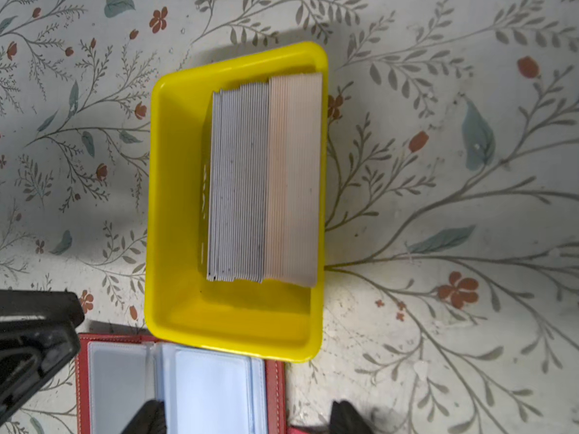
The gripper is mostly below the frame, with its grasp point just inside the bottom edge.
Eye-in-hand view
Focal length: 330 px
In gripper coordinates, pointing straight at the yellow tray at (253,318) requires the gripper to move down.
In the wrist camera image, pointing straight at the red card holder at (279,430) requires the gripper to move down.
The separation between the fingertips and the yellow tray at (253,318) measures 9cm.
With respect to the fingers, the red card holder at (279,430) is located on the right.
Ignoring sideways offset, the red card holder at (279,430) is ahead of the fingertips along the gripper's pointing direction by 5cm.
